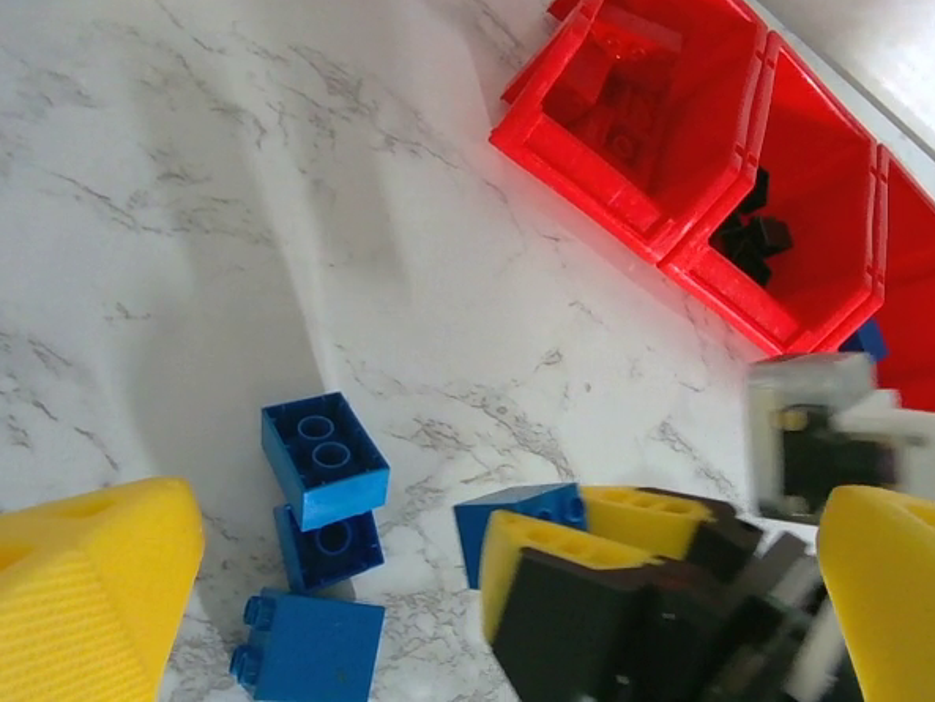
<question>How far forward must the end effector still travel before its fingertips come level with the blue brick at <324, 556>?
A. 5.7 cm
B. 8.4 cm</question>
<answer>B</answer>
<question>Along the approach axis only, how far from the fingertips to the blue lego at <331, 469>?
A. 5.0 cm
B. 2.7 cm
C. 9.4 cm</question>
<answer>C</answer>
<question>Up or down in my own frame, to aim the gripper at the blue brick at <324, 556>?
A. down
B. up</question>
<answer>A</answer>
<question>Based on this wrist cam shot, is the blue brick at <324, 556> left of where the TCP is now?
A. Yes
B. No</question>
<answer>A</answer>
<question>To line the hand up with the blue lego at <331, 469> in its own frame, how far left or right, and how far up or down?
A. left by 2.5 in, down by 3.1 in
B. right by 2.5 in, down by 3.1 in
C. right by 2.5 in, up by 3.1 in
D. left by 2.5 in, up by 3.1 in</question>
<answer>A</answer>
